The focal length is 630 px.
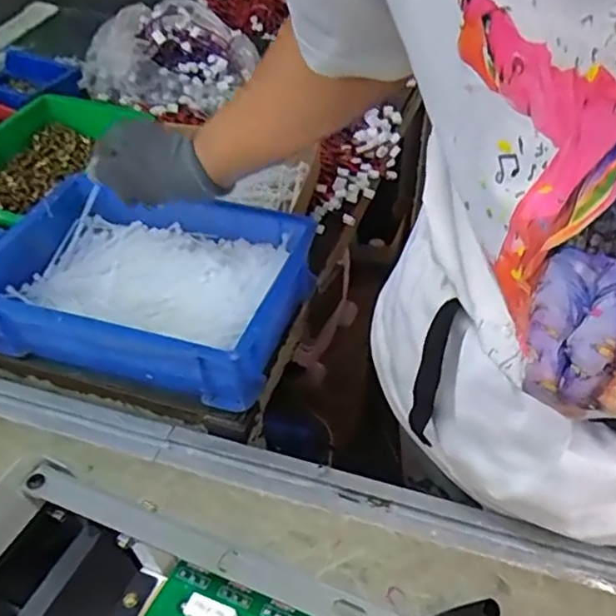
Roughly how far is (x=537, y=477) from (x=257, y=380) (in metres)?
0.278

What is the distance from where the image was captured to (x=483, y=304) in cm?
36.2

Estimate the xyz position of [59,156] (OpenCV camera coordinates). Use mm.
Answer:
(-320, -194, 857)

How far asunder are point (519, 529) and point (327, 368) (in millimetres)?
623

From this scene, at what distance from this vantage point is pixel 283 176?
789 mm

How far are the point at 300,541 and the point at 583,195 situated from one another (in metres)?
0.363

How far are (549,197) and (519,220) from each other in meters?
0.018

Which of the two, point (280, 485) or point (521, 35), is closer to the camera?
point (521, 35)

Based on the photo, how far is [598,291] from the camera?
258mm

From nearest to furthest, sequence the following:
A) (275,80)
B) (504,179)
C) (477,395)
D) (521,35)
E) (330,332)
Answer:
(521,35) < (504,179) < (477,395) < (275,80) < (330,332)

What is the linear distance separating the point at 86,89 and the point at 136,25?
5.52 inches

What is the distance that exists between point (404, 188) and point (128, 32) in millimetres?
538

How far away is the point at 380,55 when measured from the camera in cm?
42.2

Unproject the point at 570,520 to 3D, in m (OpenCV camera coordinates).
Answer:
(0.181, 0.147, 0.412)

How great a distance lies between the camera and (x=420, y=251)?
18.85 inches

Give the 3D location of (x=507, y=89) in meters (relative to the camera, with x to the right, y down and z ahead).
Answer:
(0.079, -0.086, 0.246)

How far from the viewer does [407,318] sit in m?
0.486

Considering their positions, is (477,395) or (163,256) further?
(163,256)

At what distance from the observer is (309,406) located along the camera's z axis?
1.066 m

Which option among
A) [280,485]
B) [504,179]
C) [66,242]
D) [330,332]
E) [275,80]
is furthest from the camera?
[330,332]

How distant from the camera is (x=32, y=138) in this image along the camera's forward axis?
87.1 cm

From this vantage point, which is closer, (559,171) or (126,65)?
(559,171)

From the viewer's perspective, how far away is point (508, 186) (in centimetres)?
26.8
